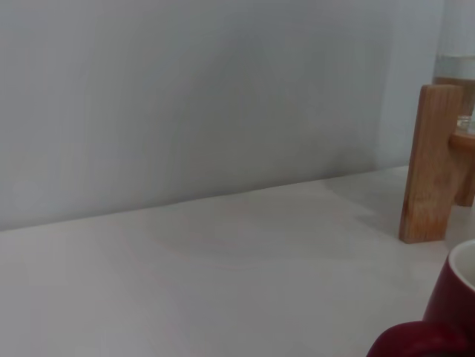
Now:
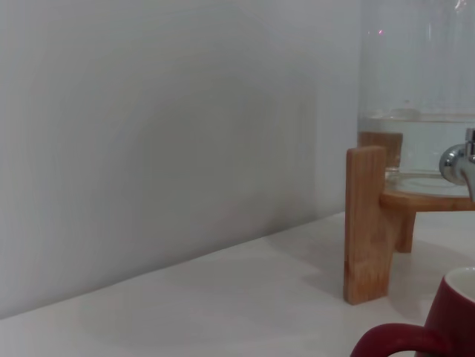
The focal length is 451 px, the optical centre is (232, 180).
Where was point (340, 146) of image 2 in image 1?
[410, 97]
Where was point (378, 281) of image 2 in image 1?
[436, 224]
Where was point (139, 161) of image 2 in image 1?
[209, 89]
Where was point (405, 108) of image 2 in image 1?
out of view
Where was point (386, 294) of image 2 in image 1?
[443, 238]
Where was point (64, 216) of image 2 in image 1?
[137, 132]
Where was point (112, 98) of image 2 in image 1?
[189, 22]
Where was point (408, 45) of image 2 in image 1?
out of view
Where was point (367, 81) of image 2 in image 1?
[450, 19]
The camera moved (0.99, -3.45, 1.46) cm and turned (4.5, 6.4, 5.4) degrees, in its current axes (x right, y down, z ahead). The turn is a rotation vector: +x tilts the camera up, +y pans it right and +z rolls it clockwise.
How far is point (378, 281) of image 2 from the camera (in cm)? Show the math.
Same point in image 1: (436, 224)
Lens distortion: small
Corrected for the turn = (436, 224) rotated by (-4.5, -6.4, -5.4) degrees = (384, 241)
Disparity in y = 241 - 281 = -40 px
Pixels from centre = 241 - 180 = 61 px
Depth = (focal length * move down - pixels from centre * move ahead) / disparity = (451 * (-3.45) - 61 * 1.46) / (-40) = (-1555.95 - 89.06) / (-40) = -1645.01 / (-40) = 41.1 cm
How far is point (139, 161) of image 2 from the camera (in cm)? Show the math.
Same point in image 1: (209, 89)
Lens distortion: small
Corrected for the turn = (209, 89) rotated by (-4.5, -6.4, -5.4) degrees = (152, 129)
Disparity in y = 129 - 161 = -32 px
Pixels from centre = 129 - 180 = -51 px
Depth = (focal length * move down - pixels from centre * move ahead) / disparity = (451 * (-3.45) - (-51) * 1.46) / (-32) = (-1555.95 - (-74.46)) / (-32) = -1481.49 / (-32) = 46.3 cm
